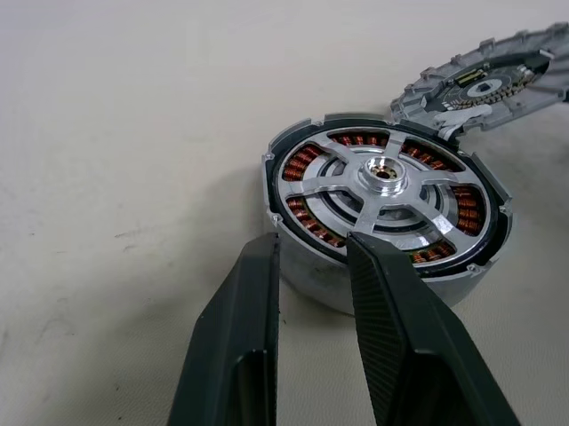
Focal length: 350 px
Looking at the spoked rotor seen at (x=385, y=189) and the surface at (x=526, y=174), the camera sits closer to the spoked rotor seen at (x=385, y=189).
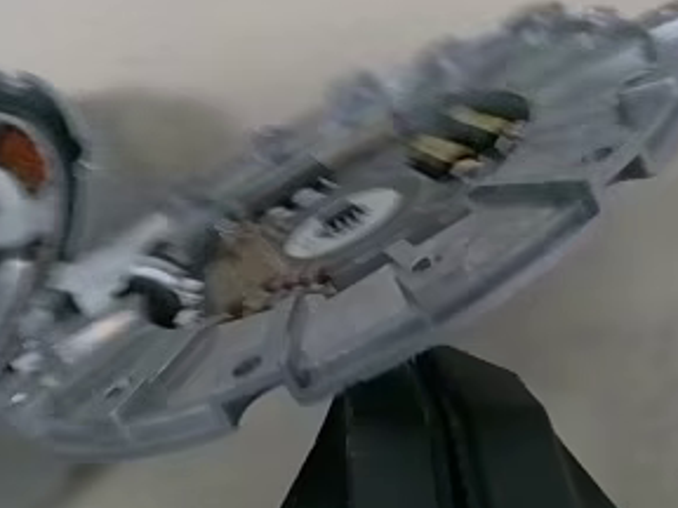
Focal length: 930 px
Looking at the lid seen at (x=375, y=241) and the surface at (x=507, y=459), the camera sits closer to the surface at (x=507, y=459).
